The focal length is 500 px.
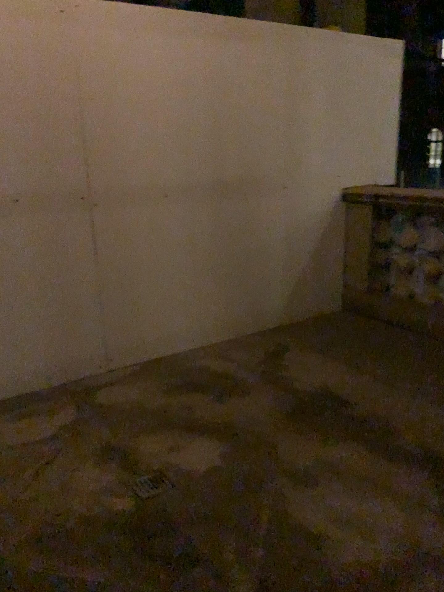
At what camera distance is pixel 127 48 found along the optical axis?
2771 mm

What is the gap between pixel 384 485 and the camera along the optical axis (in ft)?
6.53

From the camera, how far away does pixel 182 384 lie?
2.90 m

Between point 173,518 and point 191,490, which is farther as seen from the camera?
point 191,490

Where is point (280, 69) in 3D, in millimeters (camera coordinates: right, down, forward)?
(393, -1472, 3316)

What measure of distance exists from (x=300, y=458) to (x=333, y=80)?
8.75ft

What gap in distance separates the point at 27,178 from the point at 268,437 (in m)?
1.83

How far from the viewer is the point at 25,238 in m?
2.72

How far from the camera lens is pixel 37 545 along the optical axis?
67.9 inches

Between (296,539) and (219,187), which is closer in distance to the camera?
(296,539)

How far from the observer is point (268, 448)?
88.8 inches

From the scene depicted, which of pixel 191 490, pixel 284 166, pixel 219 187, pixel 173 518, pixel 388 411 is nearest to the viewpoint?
pixel 173 518

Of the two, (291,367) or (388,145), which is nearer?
(291,367)

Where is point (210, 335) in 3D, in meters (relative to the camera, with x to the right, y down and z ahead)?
(-0.07, 0.32, 3.48)

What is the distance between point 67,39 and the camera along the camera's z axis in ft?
8.52

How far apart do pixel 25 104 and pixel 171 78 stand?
0.86 m

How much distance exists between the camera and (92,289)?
296 centimetres

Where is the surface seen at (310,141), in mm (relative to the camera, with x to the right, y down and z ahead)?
(643, -1075, 3590)

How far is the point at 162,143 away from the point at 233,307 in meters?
1.24

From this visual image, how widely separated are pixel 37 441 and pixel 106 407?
41cm

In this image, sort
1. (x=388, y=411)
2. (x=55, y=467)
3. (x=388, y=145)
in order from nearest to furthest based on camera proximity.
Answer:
(x=55, y=467) → (x=388, y=411) → (x=388, y=145)

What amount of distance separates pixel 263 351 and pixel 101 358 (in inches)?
41.5

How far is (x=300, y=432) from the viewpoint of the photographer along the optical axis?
2375 mm
